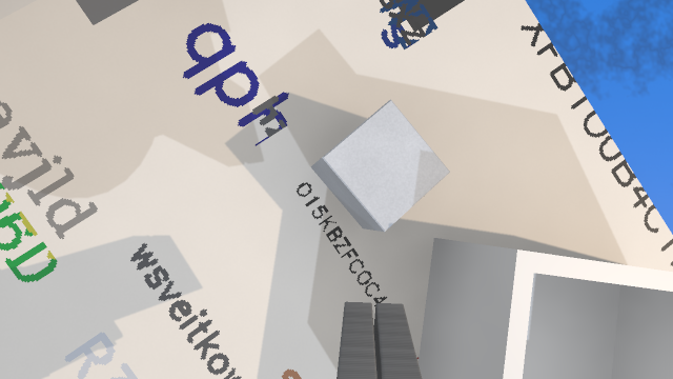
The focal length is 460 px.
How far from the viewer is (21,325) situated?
0.514 feet

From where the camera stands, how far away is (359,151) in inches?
5.80

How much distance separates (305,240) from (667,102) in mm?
175

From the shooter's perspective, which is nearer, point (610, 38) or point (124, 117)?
point (124, 117)

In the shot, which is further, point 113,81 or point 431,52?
point 431,52

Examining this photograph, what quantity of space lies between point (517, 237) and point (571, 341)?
4.8cm

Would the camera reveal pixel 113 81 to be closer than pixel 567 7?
Yes

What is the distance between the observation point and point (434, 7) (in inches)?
7.42

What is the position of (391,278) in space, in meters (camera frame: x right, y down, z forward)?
(0.022, 0.035, 0.180)

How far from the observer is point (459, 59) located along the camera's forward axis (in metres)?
0.189

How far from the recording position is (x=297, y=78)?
6.98 inches

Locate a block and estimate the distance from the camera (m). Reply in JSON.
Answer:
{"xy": [381, 168], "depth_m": 0.148}

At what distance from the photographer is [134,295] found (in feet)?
0.536

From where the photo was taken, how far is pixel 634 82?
0.205 metres

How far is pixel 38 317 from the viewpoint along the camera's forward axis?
15.8 cm

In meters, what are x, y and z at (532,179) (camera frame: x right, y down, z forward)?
(0.082, -0.004, 0.192)

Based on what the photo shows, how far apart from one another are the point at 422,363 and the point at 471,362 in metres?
0.040

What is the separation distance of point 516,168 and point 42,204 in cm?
18.1
